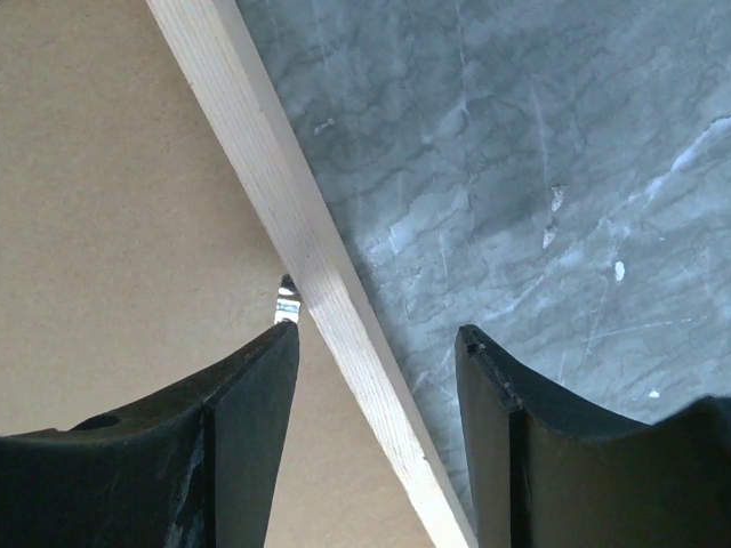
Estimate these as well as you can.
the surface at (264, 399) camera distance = 11.0 centimeters
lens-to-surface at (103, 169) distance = 16.0 centimeters
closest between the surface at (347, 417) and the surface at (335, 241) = the surface at (335, 241)
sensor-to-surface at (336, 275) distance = 16.4 centimeters
